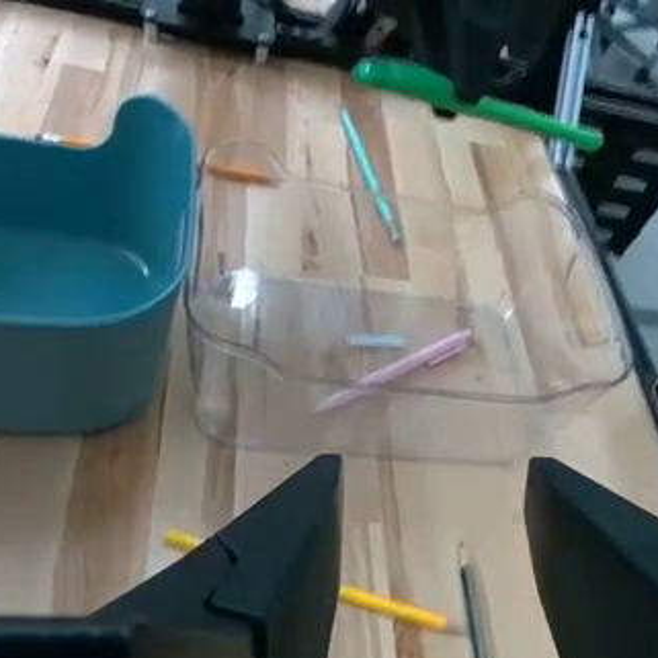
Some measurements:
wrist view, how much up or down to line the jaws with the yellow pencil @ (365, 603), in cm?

Jog 18.8 cm down.

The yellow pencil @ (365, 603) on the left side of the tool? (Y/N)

Y

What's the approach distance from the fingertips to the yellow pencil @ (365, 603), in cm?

Close to 20.4 cm.

